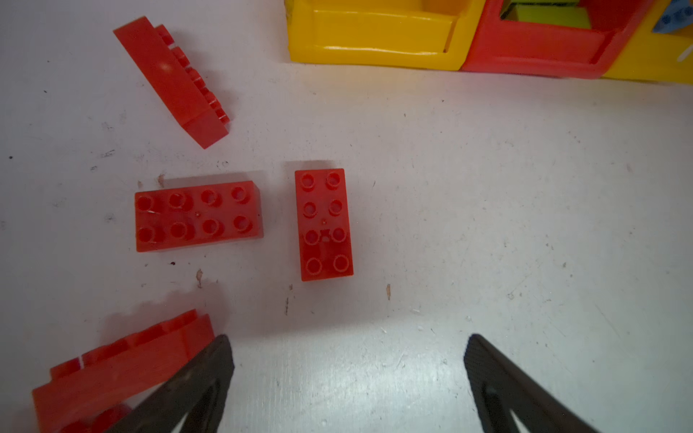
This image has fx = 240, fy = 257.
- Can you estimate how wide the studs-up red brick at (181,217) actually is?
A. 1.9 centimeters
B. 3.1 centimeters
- B
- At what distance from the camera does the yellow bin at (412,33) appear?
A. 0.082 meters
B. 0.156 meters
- B
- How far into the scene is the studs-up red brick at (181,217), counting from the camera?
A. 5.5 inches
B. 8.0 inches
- A
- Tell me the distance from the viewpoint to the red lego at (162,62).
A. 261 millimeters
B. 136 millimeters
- B
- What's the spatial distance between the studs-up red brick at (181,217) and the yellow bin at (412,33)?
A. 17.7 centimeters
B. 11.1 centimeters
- A
